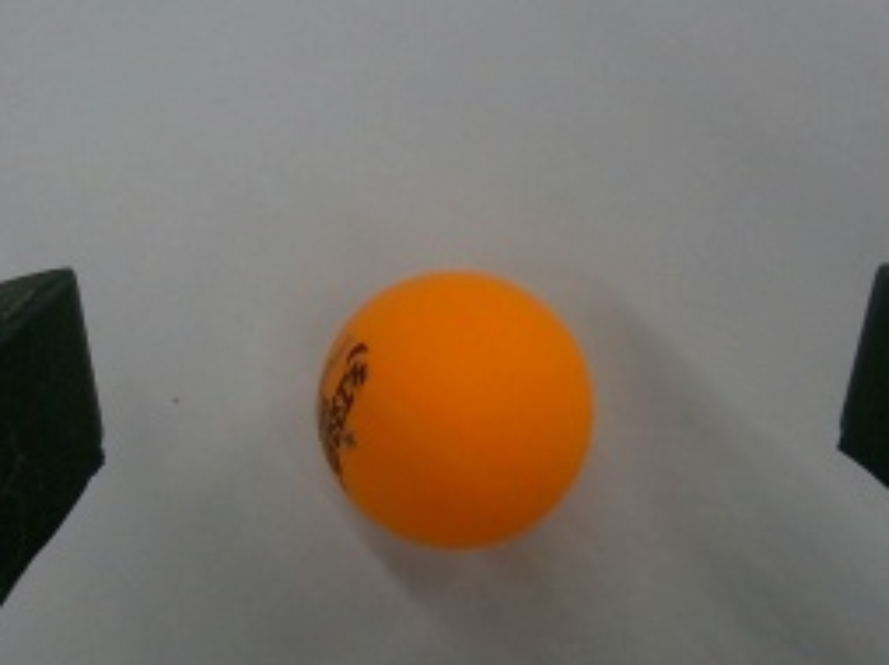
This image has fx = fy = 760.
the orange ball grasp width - 0.038 meters
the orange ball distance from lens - 0.100 meters
